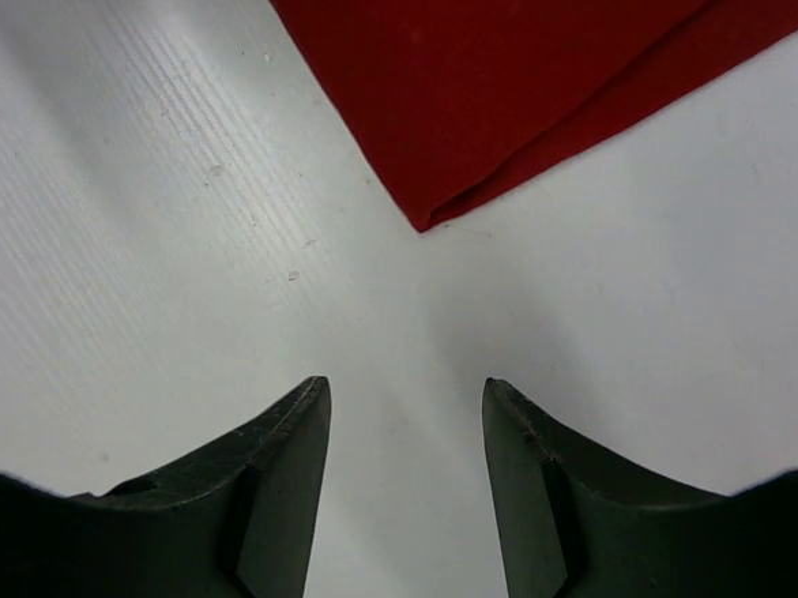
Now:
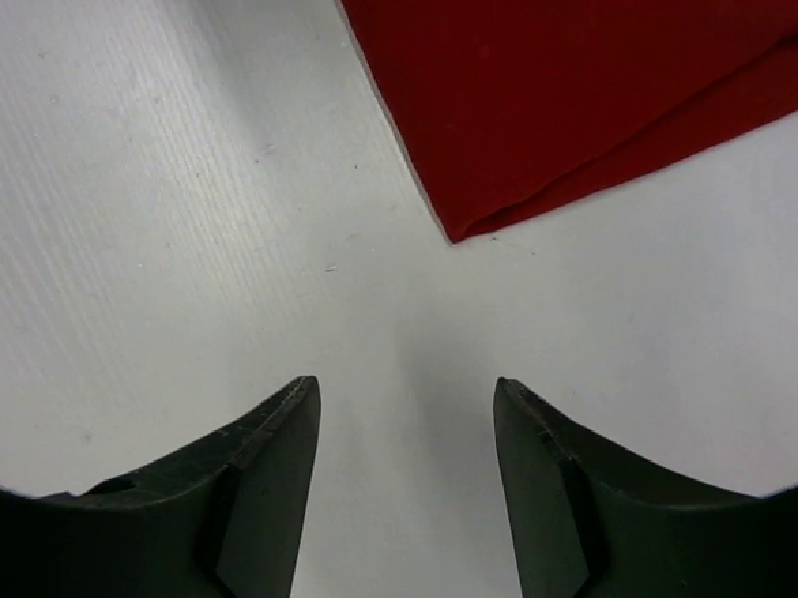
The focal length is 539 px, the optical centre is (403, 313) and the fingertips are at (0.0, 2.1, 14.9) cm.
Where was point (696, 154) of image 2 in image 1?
[661, 110]
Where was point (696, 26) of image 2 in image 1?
out of view
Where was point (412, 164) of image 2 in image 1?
[364, 157]
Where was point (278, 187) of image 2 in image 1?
[231, 205]
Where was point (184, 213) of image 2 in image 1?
[150, 243]
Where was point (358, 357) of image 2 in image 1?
[332, 360]
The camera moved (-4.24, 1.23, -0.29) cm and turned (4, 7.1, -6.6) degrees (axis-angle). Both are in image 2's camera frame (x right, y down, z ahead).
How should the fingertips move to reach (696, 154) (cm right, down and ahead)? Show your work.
Match in image 1: (661, 110)
Lens distortion: small
With the camera's turn undone = (661, 110) rotated by (-4, -7.1, 6.6) degrees = (596, 186)
Shift in x = 596 - 696 = -100 px
Pixels from centre = 596 - 403 = 193 px
Depth = (focal length × move right - pixels from centre × move ahead) / shift = (539 × (-4.24) - 193 × (-0.29)) / (-100) = (-2285.36 - (-55.97)) / (-100) = -2229.39 / (-100) = 22.3 cm
Right of the camera ≈ 12.3 cm
Down from the camera ≈ -6.7 cm
Offset = (right, down, depth) - fingertips = (12.3, -6.7, 22.3) - (0.0, 2.1, 14.9) = (12.3, -8.8, 7.4) cm
Between the fingers? no
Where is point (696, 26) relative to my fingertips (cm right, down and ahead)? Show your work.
Match in image 1: out of view, so can't triangulate
Estimated depth ≈ 20.0 cm
Right of the camera ≈ 11.0 cm
Down from the camera ≈ -10.8 cm
Offset = (right, down, depth) - fingertips = (11.0, -10.8, 20.0) - (0.0, 2.1, 14.9) = (11.0, -12.9, 5.1) cm
Between the fingers? no
